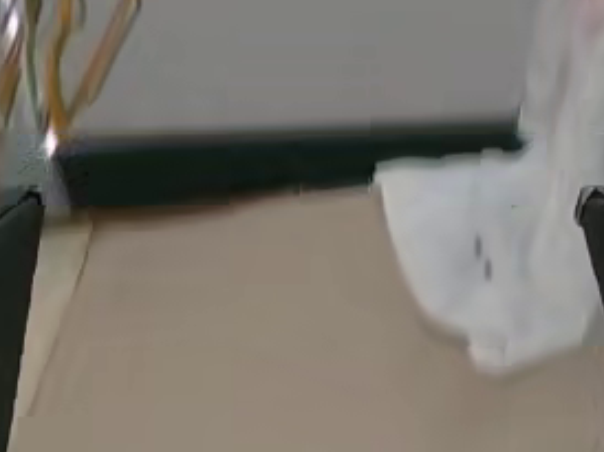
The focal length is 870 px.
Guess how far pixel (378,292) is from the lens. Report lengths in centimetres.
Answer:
61.3 centimetres
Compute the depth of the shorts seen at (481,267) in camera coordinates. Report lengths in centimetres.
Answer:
61.7 centimetres
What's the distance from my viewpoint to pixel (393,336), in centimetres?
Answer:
56.6 centimetres
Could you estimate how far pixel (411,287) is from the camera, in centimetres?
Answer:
60.9 centimetres
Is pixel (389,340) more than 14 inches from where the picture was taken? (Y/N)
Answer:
Y
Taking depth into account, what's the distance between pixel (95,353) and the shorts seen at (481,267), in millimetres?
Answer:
275 millimetres
